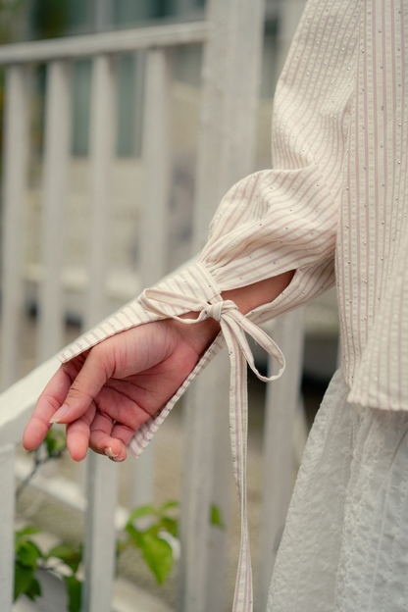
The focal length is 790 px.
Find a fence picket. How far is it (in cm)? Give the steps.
Location: (53, 210)
Endpoints: (44, 360), (59, 60)
Apparent span = √((59 − 44)² + (360 − 60)²) = 300 px
True span ≈ 43.0 cm
Depth = focal length × true span / apparent span = 790 × 43.0 / 300 = 113.2 cm
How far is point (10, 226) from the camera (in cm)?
121.4
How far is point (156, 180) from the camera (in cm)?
99.4
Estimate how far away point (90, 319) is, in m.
1.07
